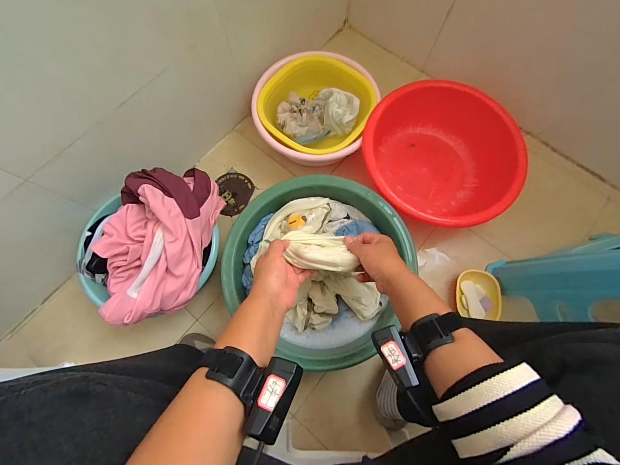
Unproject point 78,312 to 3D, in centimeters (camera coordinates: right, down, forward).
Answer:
(-56.1, 19.4, 65.0)

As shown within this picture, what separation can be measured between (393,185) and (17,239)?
84.3cm

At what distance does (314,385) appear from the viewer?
1.951 ft

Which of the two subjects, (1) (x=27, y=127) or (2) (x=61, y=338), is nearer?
(1) (x=27, y=127)

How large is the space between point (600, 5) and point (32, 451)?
3.600 feet

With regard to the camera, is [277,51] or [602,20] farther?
[277,51]

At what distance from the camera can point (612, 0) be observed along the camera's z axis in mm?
548

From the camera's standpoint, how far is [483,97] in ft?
2.115

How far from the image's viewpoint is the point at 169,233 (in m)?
0.478

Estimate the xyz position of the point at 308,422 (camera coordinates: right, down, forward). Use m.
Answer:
(-0.004, 0.405, 0.571)

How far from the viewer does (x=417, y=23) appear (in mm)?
763

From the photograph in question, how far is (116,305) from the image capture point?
1.565 feet

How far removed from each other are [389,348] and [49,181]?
623 millimetres

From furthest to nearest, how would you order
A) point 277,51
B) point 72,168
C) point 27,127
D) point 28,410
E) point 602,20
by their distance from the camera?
point 277,51, point 602,20, point 72,168, point 27,127, point 28,410

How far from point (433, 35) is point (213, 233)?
2.619ft

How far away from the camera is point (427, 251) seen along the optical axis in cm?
69.9

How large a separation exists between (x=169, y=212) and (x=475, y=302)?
68.3 cm

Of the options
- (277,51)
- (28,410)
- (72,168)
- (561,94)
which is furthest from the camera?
(277,51)

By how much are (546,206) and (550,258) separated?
0.865 feet

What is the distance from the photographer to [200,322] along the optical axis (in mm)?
632

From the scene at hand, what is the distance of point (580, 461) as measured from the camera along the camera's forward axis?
7.71 inches

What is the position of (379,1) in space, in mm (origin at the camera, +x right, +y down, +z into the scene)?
(208, -695, 806)

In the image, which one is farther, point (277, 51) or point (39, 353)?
point (277, 51)
